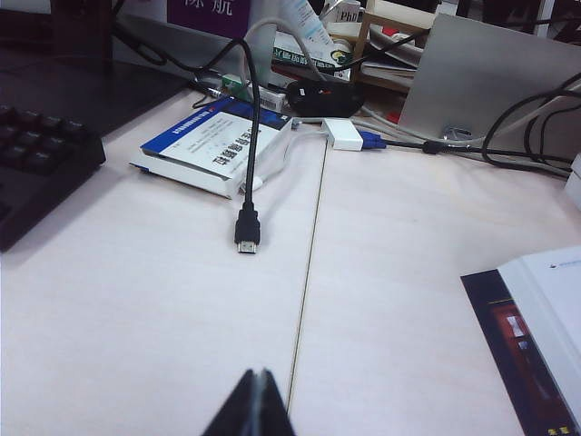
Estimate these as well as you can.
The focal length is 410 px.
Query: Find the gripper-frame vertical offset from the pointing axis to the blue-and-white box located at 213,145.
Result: 6.1 centimetres down.
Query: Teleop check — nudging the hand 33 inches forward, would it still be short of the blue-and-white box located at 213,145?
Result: No.
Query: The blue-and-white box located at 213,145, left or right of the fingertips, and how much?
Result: 8.2 centimetres to the left.
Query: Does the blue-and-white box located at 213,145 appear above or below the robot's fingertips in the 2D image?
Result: Above.
